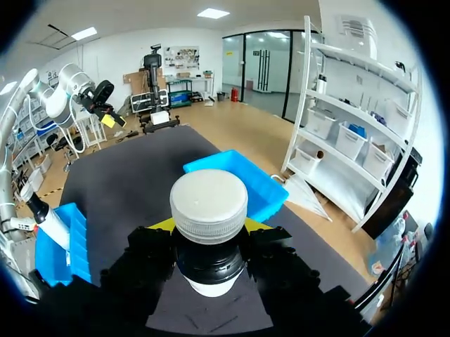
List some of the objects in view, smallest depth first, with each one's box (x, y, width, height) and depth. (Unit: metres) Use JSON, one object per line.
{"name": "blue plastic bin", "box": [184, 150, 104, 73], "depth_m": 0.375}
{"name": "white plastic bin", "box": [306, 109, 30, 31], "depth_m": 1.078}
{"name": "white plastic bin", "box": [294, 147, 27, 28], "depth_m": 1.294}
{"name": "brown cardboard box", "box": [123, 68, 43, 27], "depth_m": 3.052}
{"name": "red fire extinguisher", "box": [231, 88, 7, 14], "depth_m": 4.258}

